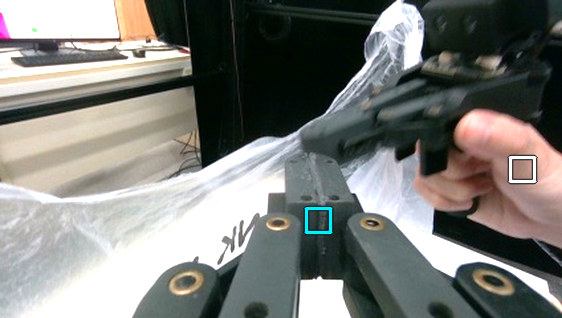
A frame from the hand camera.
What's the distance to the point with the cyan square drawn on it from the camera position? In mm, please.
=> 80 mm
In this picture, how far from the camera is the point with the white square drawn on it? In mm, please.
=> 159 mm
